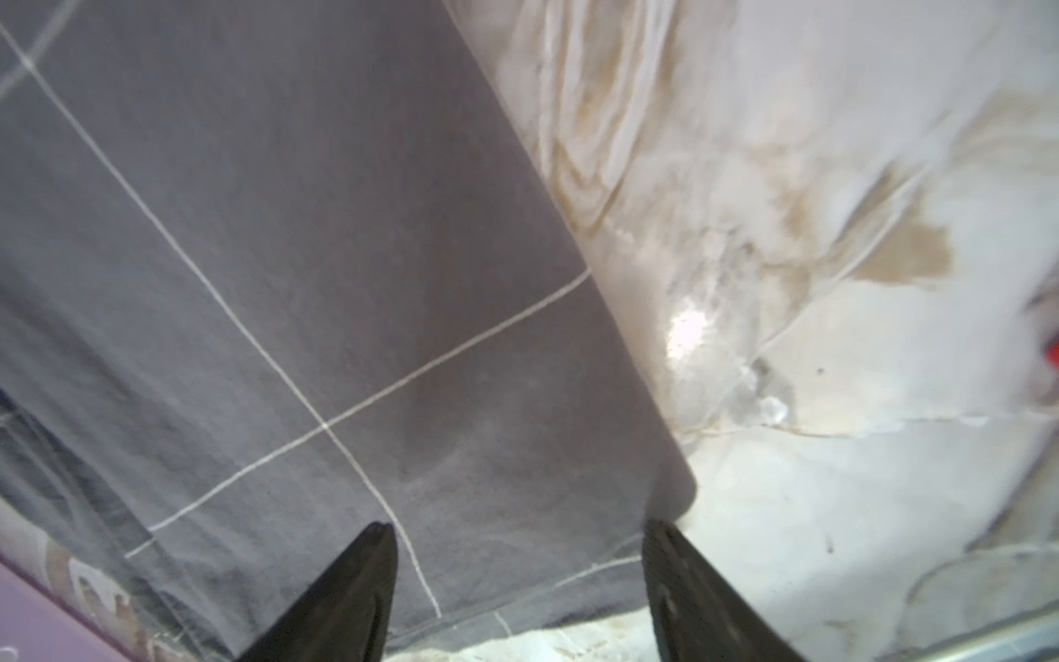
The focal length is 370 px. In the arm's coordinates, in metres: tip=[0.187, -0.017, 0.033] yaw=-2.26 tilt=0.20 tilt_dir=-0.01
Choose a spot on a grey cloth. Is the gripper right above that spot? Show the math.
Grey cloth: pixel (255, 212)
Spot straight below the gripper: (533, 479)
Error right in the image ≈ -0.071 m
Error up in the image ≈ 0.075 m
Image right, in the arm's axes = (cos(yaw), sin(yaw)) = (cos(-2.26), sin(-2.26)) = (-0.636, -0.772)
Image up, in the arm's axes = (-sin(yaw), cos(yaw)) = (0.772, -0.636)
Move = error right * image right + error up * image up = -0.071 * (-0.636, -0.772) + 0.075 * (0.772, -0.636) = (0.103, 0.007) m
New position = tip + move = (0.187, -0.017) + (0.103, 0.007) = (0.290, -0.010) m
Distance to move = sqrt(0.103^2 + 0.007^2) = 0.103 m
Lined up (within 0.02 m)? 0.103 >= 0.02, so no
